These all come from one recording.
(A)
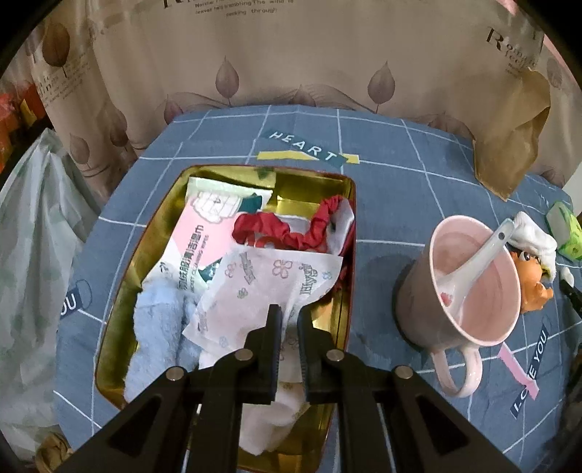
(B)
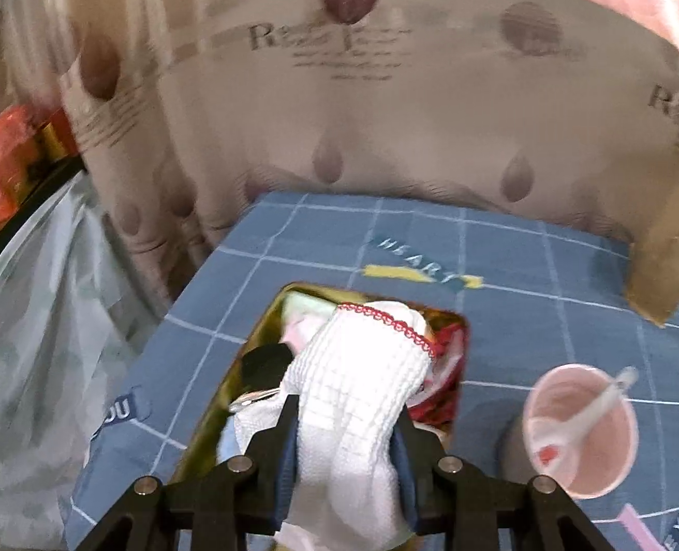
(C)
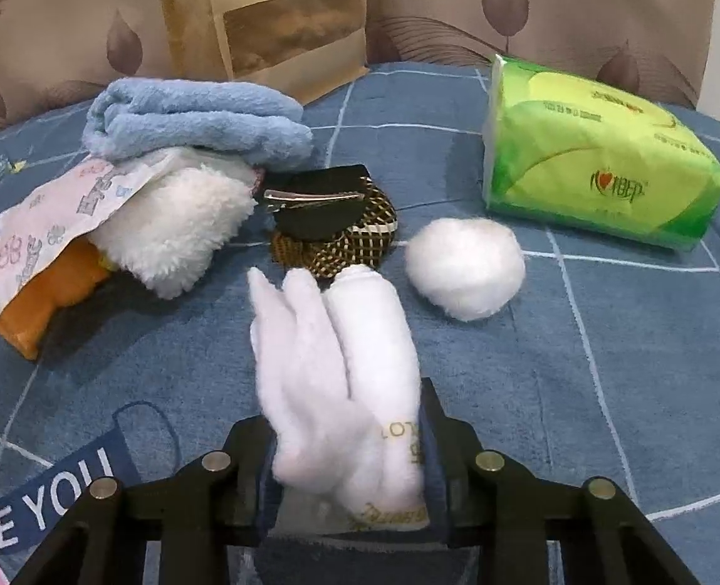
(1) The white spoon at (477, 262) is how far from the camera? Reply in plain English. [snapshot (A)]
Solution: From where the picture was taken, the white spoon at (477, 262) is about 128 mm away.
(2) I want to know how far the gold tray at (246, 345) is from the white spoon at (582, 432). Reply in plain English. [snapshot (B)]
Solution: The straight-line distance between the gold tray at (246, 345) and the white spoon at (582, 432) is 279 mm.
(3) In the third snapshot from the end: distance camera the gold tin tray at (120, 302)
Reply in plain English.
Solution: In camera coordinates, the gold tin tray at (120, 302) has a depth of 142 mm.
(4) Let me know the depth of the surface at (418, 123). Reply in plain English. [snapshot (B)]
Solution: The camera is separated from the surface at (418, 123) by 387 mm.
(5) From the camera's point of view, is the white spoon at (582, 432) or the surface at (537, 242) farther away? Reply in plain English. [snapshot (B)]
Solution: Of the surface at (537, 242) and the white spoon at (582, 432), the more distant from the viewpoint is the surface at (537, 242).
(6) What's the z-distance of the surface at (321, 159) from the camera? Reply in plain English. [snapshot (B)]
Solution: The z-distance from the camera to the surface at (321, 159) is 468 mm.
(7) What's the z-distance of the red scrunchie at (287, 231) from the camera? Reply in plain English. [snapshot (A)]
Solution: Measured from the camera, the red scrunchie at (287, 231) is 166 mm away.
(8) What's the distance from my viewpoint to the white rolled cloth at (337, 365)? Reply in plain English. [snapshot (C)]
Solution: The range from the camera to the white rolled cloth at (337, 365) is 105 mm.
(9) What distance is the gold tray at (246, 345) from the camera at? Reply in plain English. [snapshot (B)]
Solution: The distance from the camera to the gold tray at (246, 345) is 252 mm.
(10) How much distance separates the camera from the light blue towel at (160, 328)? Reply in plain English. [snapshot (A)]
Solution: The light blue towel at (160, 328) has a depth from the camera of 136 mm.
